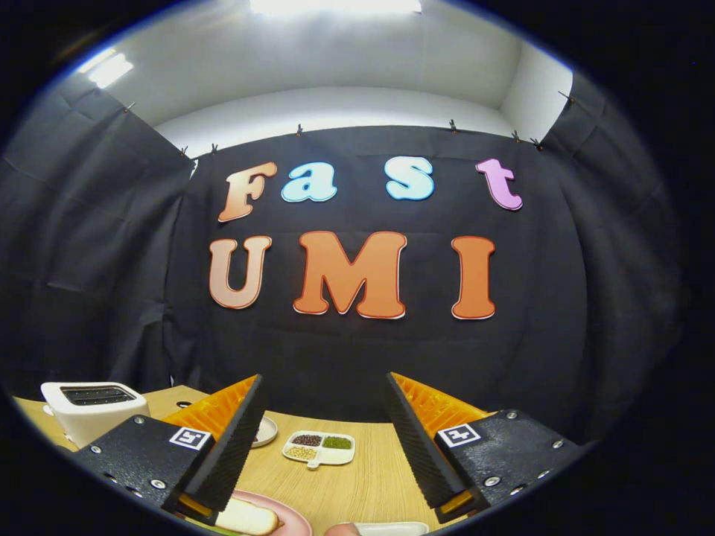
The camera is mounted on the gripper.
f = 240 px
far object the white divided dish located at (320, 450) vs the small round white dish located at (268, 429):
The small round white dish
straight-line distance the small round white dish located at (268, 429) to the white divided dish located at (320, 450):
0.16 metres
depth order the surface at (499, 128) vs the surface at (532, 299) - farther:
The surface at (499, 128)
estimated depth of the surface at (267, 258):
0.89 metres
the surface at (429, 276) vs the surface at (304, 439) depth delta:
0.35 metres
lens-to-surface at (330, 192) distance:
0.94 metres
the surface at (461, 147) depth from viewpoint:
0.94 metres
